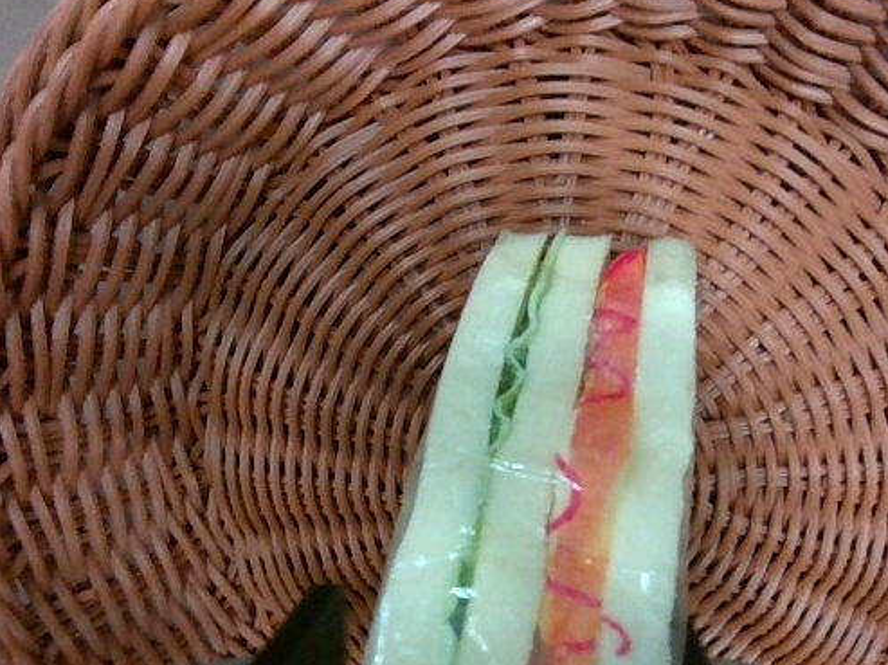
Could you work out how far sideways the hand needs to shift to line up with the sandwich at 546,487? right: 0.4 inches
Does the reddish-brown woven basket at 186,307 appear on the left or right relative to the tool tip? left
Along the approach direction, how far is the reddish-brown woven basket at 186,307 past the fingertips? around 1.5 inches
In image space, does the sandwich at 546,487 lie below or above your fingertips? above
